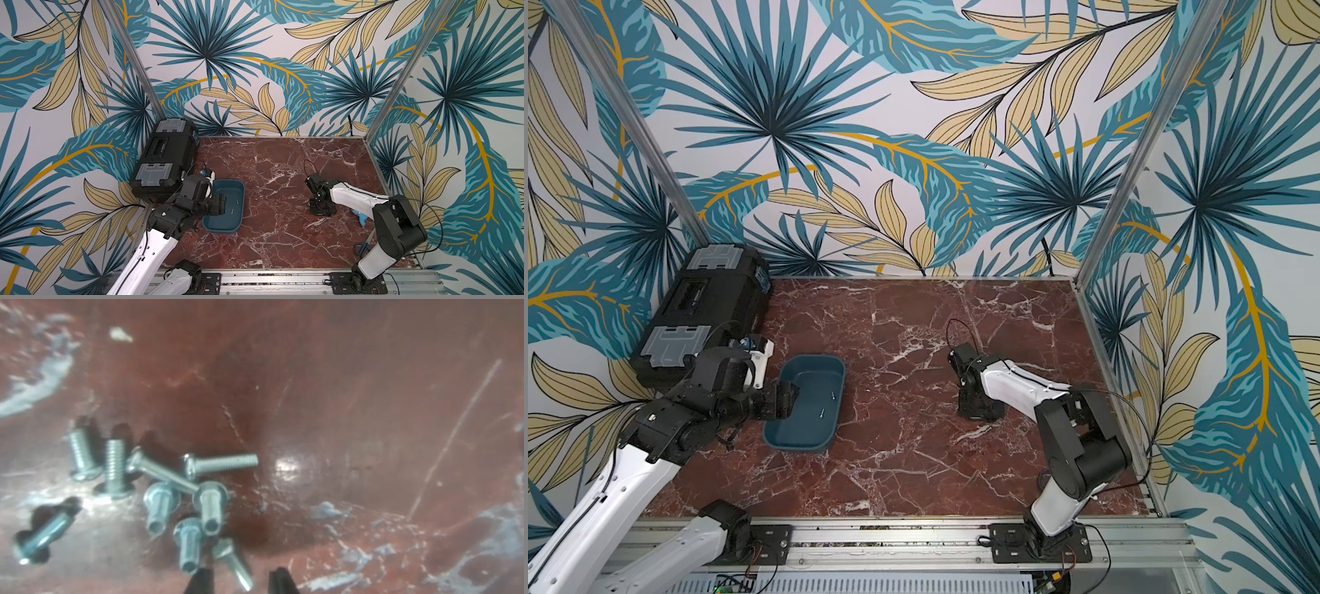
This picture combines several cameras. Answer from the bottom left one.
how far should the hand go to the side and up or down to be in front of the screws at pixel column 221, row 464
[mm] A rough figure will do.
Left by 6 millimetres, up by 37 millimetres.
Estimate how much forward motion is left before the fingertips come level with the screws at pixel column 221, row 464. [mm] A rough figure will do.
11 millimetres.
